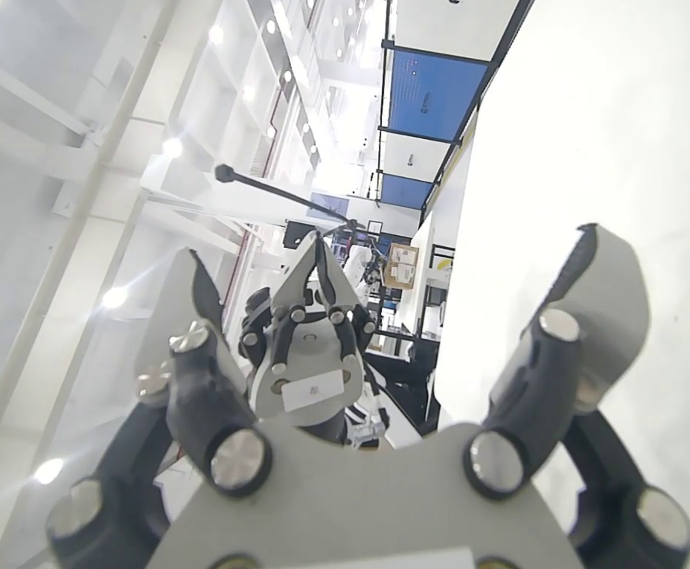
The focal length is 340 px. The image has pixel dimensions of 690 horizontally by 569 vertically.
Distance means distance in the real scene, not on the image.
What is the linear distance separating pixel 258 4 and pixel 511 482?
5511 millimetres

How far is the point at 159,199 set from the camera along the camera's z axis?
11.920 ft

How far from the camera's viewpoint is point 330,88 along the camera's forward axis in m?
5.188

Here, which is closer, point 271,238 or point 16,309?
point 16,309

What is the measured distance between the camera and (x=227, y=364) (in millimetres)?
89

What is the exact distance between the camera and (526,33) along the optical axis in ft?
1.210

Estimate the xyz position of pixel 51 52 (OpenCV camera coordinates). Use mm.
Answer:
(-2411, -1965, 2887)

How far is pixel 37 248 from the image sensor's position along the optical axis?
3.348 m

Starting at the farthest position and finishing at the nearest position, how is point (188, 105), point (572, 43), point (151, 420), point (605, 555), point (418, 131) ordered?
point (188, 105) > point (418, 131) > point (572, 43) > point (151, 420) > point (605, 555)

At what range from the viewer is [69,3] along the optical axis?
282.8 centimetres

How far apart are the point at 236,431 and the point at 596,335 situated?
3.15 inches

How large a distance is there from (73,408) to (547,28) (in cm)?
474.0

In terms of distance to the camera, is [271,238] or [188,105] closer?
[188,105]

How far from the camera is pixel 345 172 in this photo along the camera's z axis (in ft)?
17.763

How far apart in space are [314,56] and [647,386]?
19.580 feet

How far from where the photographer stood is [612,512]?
7.0cm

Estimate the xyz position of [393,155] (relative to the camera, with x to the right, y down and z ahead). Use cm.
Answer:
(56.0, -148.7, 355.3)

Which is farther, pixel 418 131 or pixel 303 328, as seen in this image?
pixel 418 131

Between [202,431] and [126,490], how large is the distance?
18mm

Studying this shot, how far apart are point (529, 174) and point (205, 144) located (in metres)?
4.443

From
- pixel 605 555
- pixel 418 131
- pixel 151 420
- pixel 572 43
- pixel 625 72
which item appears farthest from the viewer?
pixel 418 131

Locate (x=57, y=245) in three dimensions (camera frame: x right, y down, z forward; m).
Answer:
(-2.359, -0.386, 3.216)

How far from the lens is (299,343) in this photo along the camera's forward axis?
23.3 cm
